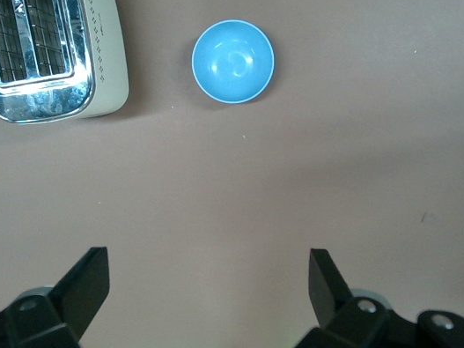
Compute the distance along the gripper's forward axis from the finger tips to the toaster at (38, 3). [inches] 12 inches
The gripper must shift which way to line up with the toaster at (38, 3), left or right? left
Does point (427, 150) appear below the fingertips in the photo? no
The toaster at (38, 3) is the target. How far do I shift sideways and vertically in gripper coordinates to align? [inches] 10 inches left and 9 inches up
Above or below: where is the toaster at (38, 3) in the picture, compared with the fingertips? above
